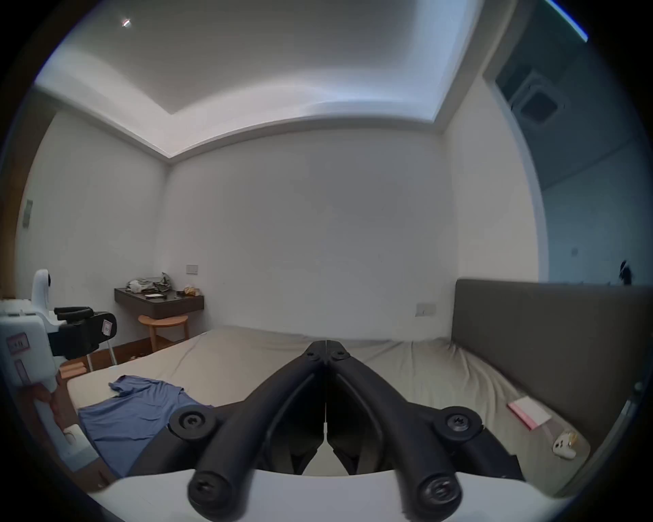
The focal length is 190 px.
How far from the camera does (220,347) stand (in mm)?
1119

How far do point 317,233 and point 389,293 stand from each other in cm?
73.3

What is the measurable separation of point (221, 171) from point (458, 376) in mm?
2614

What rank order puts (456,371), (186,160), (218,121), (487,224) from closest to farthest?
(456,371)
(487,224)
(218,121)
(186,160)

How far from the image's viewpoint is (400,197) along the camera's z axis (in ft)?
4.811

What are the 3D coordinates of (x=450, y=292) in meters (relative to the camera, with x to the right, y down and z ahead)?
(1.003, 0.254, 1.347)

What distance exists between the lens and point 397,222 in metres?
1.453

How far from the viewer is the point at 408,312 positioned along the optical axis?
138.2cm

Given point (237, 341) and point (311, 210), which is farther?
point (311, 210)

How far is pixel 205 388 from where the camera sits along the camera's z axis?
2.098ft

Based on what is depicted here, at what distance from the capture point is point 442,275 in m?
1.369

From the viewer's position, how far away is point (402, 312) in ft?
4.555

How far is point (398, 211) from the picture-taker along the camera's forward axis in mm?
1459

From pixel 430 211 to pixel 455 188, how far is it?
332mm

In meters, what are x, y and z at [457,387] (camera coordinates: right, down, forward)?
(0.671, 0.644, 0.696)

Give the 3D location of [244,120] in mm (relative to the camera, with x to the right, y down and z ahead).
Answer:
(-888, -1527, 1597)

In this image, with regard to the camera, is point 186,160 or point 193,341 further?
point 186,160

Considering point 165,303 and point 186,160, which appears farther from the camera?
point 186,160

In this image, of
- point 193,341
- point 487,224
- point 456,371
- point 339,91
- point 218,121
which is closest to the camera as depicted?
point 456,371

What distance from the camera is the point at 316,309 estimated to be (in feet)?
4.839

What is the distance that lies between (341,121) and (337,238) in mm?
1118

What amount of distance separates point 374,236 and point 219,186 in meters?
1.601

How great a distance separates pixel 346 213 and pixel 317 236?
0.293m
